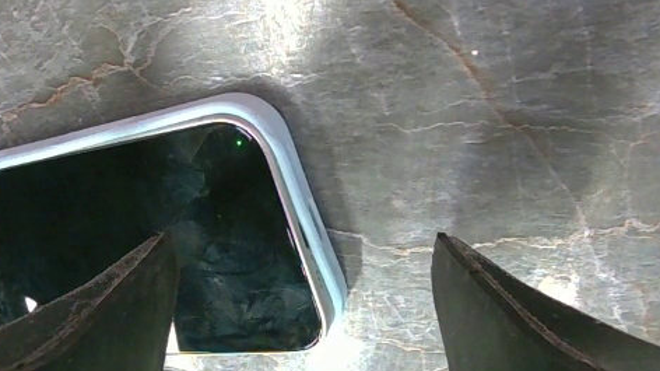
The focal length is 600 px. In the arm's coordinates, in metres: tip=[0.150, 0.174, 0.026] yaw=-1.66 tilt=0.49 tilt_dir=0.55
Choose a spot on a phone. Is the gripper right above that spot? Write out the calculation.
Phone: at (11, 223)
Spot straight below the gripper: (316, 226)
Offset right in the image ≈ -0.097 m
Offset up in the image ≈ -0.014 m
Image right, in the arm's axes = (cos(yaw), sin(yaw)) = (cos(-1.66), sin(-1.66)) = (-0.089, -0.996)
Image up, in the arm's axes = (-sin(yaw), cos(yaw)) = (0.996, -0.089)
Move = offset right × image right + offset up × image up = -0.097 × (-0.089, -0.996) + (-0.014) × (0.996, -0.089) = (-0.005, 0.098) m
New position = tip + move = (0.150, 0.174) + (-0.005, 0.098) = (0.145, 0.272) m
Length of the move = √((-0.005)² + 0.098²) = 0.098 m
Lined up (within 0.02 m)? 0.098 ≥ 0.02, so no
